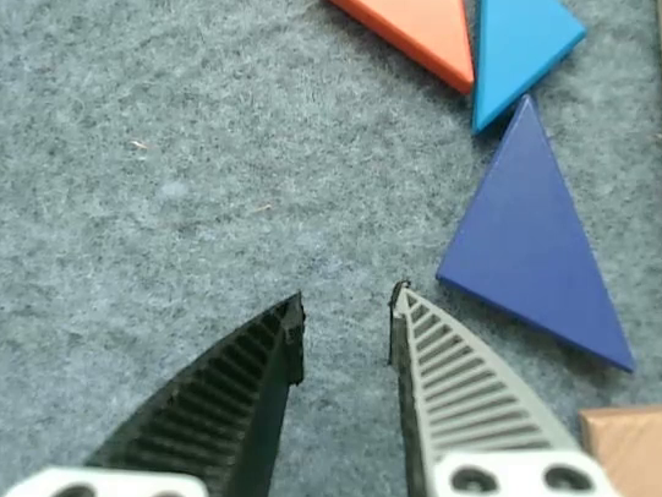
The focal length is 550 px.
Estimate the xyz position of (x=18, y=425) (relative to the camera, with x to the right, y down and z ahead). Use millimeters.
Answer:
(-82, 46, 148)

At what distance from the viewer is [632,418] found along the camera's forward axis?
4.73 inches

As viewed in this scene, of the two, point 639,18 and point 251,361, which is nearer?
point 251,361

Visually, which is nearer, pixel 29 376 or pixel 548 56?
pixel 548 56

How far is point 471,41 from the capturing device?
0.14 m

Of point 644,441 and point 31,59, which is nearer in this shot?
point 644,441

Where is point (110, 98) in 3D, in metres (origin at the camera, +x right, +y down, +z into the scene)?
(-0.060, -0.041, 0.150)

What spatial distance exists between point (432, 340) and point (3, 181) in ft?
0.41

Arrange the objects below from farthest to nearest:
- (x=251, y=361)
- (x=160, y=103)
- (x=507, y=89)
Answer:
(x=160, y=103) → (x=507, y=89) → (x=251, y=361)

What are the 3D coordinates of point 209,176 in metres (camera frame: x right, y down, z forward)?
(-0.032, -0.019, 0.145)

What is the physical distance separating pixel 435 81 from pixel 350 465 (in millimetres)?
97

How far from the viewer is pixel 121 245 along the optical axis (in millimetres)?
147

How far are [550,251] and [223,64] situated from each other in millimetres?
95

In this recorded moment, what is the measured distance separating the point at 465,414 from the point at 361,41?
97 mm

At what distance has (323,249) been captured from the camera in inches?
5.52

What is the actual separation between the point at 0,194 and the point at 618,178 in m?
0.16

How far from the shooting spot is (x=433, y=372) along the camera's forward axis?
0.332 ft

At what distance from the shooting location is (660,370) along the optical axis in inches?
5.06

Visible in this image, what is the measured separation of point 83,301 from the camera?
148mm

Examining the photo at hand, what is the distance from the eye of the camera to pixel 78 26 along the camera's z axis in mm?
153

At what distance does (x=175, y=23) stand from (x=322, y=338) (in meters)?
0.09

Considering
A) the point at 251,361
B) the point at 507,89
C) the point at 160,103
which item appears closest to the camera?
the point at 251,361

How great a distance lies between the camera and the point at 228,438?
0.09m
